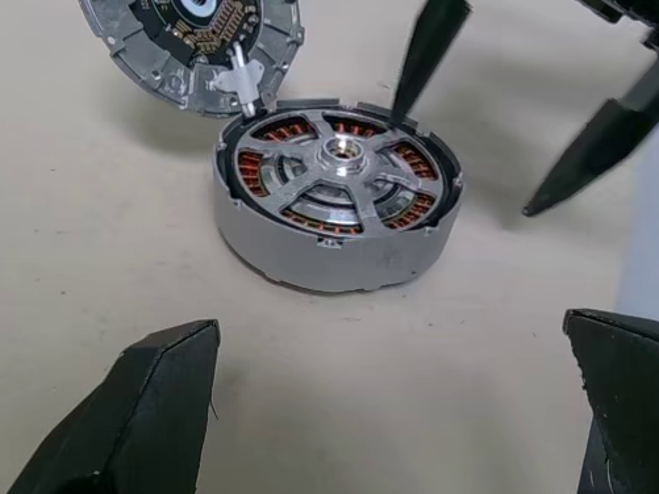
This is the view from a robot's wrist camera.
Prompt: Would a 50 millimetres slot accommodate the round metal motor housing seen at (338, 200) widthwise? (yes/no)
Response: no

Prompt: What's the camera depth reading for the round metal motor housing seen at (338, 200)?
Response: about 169 millimetres

